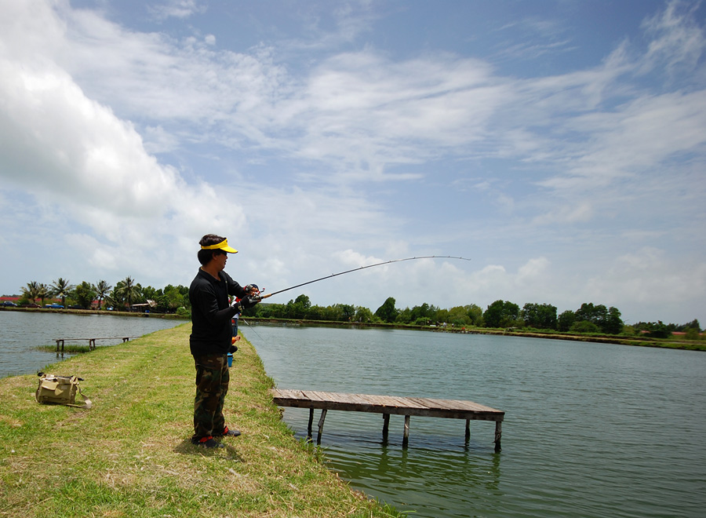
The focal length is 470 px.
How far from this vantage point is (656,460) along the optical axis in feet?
40.3

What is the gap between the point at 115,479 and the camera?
466cm

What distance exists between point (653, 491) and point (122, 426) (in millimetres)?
10478

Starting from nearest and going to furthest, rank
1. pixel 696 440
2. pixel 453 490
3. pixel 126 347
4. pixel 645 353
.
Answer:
pixel 453 490 < pixel 696 440 < pixel 126 347 < pixel 645 353

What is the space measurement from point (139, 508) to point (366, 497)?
3468 mm

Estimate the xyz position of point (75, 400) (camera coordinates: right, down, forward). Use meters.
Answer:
(-4.97, 2.54, 8.34)

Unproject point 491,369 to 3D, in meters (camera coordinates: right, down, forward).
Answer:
(9.84, 7.83, 33.06)

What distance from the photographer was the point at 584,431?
15.0 metres

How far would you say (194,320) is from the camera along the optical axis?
234 inches

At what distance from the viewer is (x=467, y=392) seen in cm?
2106

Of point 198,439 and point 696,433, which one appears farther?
point 696,433

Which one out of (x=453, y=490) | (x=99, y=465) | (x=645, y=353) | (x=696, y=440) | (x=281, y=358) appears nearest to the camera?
(x=99, y=465)

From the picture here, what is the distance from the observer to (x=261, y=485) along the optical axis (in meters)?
5.06

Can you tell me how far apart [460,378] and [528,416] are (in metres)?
9.39

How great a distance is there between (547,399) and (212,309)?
19261 mm

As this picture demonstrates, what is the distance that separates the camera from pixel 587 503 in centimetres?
874

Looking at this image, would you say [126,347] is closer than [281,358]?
Yes

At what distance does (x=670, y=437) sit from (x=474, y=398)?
6.80m

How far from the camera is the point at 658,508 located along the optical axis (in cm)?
894

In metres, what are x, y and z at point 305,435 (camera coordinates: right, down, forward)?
(-1.18, 4.40, 11.57)

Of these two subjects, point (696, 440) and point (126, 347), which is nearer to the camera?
point (696, 440)

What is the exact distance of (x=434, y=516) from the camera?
7.40 metres

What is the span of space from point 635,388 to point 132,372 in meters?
27.0
